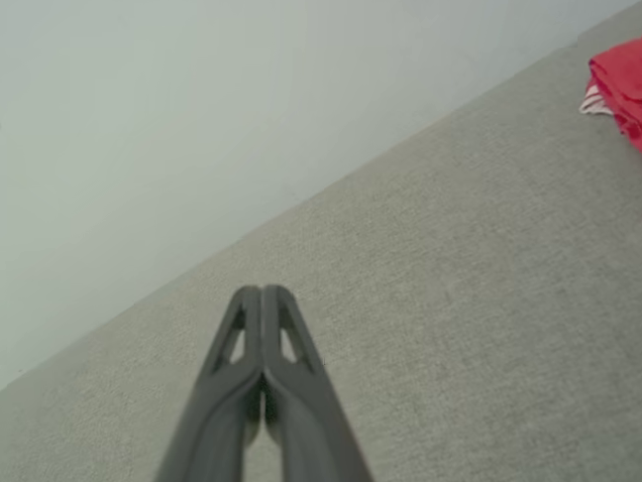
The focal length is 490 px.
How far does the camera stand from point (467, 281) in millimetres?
262

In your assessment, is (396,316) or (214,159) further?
(214,159)

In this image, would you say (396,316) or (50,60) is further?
(50,60)

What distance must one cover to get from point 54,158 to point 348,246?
0.505 meters

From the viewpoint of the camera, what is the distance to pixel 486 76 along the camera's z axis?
61.9 centimetres

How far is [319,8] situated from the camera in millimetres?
571

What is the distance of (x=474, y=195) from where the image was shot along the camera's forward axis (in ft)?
1.038

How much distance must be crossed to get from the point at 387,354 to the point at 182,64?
48.4 cm

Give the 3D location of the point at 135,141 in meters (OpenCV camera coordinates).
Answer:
(-0.253, -0.137, 0.639)

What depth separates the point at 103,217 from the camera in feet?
2.280

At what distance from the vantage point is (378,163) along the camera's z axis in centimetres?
45.6

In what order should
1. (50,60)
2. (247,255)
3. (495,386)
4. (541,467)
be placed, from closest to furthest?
(541,467) → (495,386) → (247,255) → (50,60)

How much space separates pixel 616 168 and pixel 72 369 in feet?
1.659

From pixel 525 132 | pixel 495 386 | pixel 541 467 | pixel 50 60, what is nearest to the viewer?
pixel 541 467

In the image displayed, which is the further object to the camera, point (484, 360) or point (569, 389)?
point (484, 360)

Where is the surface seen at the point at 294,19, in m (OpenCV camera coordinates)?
(-0.033, -0.257, 0.576)

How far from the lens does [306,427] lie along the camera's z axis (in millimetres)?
68

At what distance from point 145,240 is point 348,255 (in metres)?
0.473

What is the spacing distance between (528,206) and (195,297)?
289 millimetres

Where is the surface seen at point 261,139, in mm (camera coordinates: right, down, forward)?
(-82, -136, 647)

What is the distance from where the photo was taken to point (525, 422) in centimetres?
19.2

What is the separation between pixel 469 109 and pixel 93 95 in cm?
45.9

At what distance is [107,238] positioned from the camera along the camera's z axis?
0.713 m
